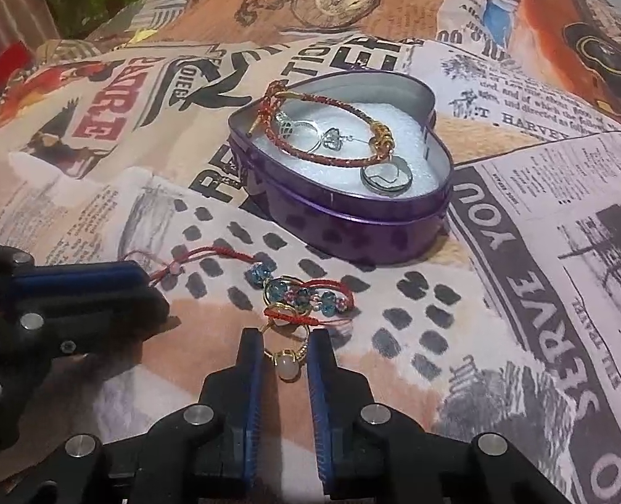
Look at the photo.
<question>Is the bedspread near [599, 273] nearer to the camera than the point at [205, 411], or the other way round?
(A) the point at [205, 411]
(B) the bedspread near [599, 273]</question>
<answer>(A)</answer>
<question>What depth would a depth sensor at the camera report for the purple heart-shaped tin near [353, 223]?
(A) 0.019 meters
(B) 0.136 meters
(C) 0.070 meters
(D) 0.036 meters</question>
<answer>(B)</answer>
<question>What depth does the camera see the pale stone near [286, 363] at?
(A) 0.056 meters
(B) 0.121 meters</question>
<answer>(B)</answer>
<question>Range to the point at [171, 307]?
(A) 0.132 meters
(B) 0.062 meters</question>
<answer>(A)</answer>
